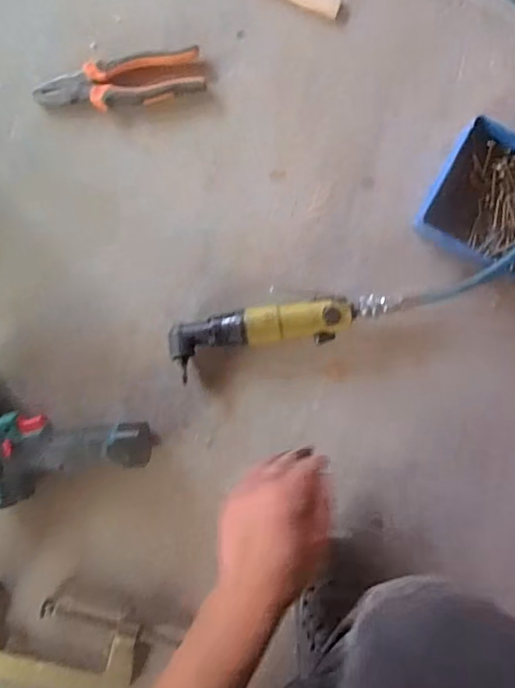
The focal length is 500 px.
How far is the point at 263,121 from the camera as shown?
546 millimetres

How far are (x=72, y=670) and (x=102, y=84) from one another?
2.165 ft

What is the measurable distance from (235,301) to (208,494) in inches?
8.83

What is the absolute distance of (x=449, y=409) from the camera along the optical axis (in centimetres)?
57.9

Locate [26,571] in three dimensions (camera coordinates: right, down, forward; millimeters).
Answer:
(-260, 253, 588)

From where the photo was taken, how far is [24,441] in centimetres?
54.9

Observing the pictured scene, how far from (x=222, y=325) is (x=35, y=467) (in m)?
0.250

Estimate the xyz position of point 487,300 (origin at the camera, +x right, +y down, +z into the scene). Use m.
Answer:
(0.261, -0.051, 0.556)

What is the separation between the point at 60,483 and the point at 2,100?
0.432 m

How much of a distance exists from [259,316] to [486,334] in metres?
0.264

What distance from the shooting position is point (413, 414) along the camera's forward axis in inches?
22.67

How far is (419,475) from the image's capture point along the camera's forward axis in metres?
0.576

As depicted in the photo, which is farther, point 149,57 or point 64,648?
point 64,648

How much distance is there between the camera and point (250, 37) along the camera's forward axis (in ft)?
1.752

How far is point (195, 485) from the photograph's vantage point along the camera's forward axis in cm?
58.8

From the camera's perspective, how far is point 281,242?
0.564 m

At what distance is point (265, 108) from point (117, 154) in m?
0.177

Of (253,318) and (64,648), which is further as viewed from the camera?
(64,648)

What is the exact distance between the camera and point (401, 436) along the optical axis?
1.889ft

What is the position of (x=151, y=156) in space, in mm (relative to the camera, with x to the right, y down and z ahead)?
(-122, -217, 559)
